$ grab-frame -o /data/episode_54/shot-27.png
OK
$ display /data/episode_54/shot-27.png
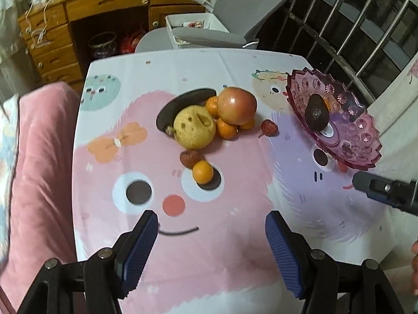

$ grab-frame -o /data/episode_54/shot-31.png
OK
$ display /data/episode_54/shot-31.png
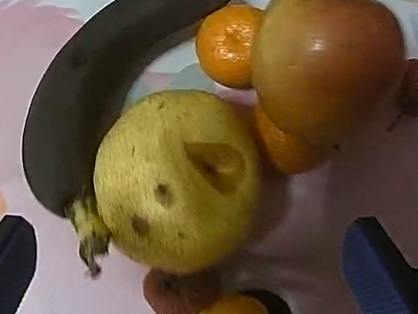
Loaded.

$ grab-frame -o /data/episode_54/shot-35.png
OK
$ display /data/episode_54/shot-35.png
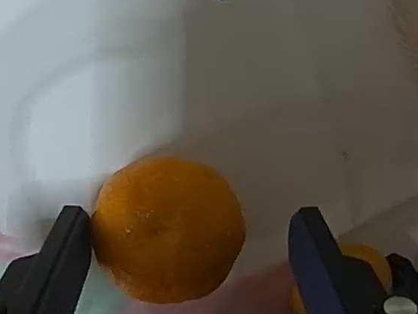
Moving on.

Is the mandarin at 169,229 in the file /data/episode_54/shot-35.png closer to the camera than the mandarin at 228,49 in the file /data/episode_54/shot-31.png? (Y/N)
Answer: Y
